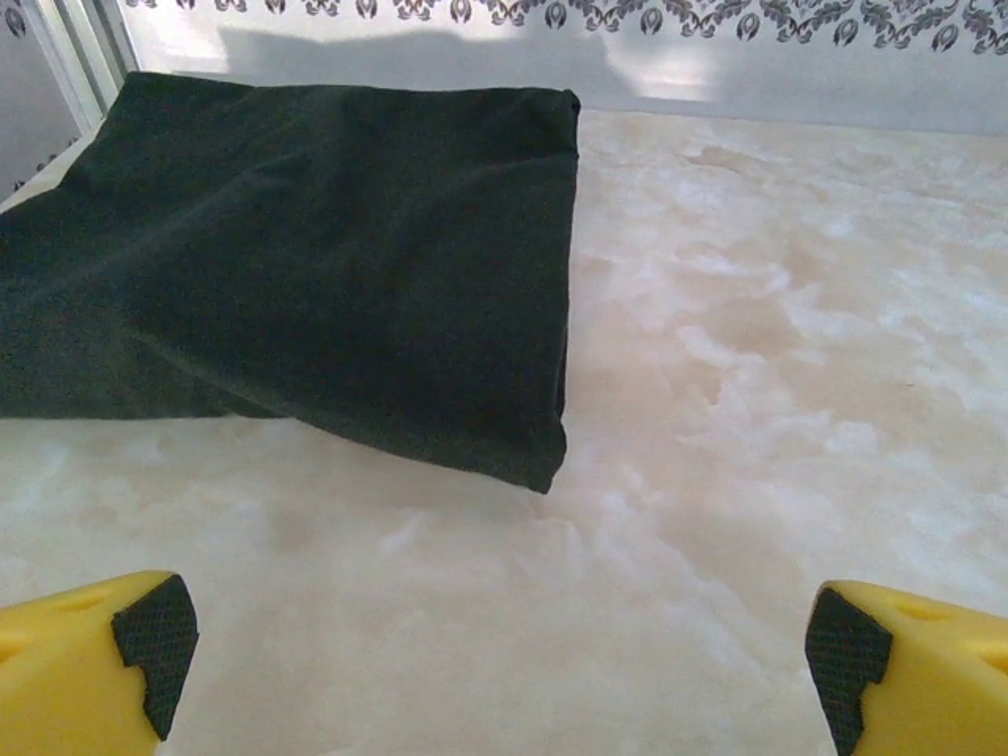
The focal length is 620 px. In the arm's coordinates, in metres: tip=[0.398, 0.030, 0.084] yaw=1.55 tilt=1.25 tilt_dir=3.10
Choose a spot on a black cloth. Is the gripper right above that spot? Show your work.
Black cloth: pixel (337, 259)
Where the gripper would land: (481, 749)
Error right in the image ~ -0.052 m
Error up in the image ~ 0.133 m
Image right, in the arm's axes = (cos(yaw), sin(yaw)) = (cos(1.55), sin(1.55)) = (0.021, 1.000)
Image up, in the arm's axes = (-sin(yaw), cos(yaw)) = (-1.000, 0.021)
Move = error right * image right + error up * image up = -0.052 * (0.021, 1.000) + 0.133 * (-1.000, 0.021) = (-0.134, -0.049) m
Target = tip + move = (0.398, 0.030) + (-0.134, -0.049) = (0.264, -0.019) m
Length of the move = sqrt((-0.134)**2 + (-0.049)**2) = 0.143 m
Lined up (within 0.02 m)? 0.143 >= 0.02, so no
